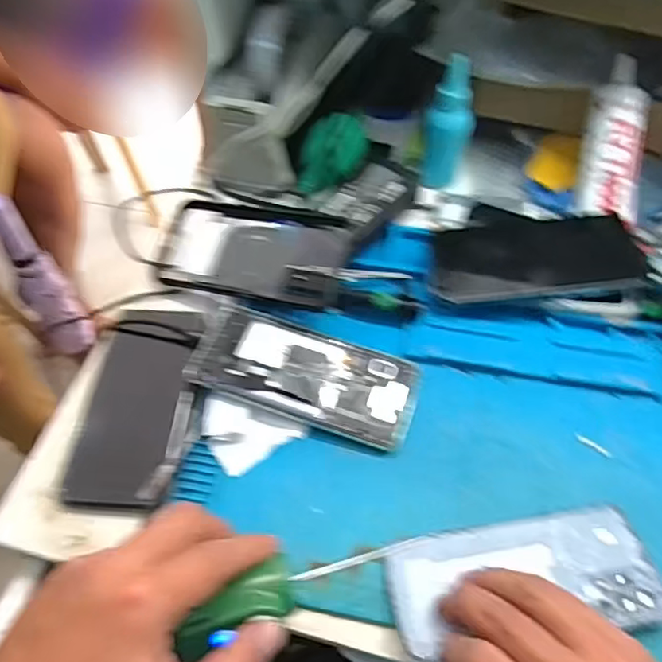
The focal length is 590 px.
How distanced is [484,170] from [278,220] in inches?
8.45

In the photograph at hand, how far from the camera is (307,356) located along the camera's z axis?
1.451 ft

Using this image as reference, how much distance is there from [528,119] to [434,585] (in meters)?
0.422

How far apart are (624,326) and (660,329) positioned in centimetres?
2.6

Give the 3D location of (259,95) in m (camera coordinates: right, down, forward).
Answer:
(-0.067, -0.223, 0.559)

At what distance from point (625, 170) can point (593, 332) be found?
14.5 cm

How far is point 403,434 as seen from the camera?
411mm

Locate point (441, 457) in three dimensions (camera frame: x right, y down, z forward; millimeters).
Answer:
(75, 87, 404)

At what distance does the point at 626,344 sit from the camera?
0.452 metres

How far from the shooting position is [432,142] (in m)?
0.546

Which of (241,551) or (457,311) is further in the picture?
(457,311)

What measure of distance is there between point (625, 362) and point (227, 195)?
371 millimetres

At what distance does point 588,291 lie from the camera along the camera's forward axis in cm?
46.2

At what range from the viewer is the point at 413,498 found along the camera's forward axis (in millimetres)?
389

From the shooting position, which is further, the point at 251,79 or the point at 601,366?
the point at 251,79

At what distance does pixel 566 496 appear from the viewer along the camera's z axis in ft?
1.270

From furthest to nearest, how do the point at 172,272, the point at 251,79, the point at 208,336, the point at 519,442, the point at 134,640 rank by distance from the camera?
the point at 251,79
the point at 172,272
the point at 208,336
the point at 519,442
the point at 134,640

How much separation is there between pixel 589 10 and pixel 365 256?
11.62 inches

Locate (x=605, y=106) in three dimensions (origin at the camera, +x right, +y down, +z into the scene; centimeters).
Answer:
(23.0, -18.9, 49.7)

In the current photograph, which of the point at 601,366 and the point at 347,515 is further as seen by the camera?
the point at 601,366

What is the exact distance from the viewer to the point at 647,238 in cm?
52.6

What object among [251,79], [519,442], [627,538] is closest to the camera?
[627,538]

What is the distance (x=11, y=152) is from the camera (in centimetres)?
81.6
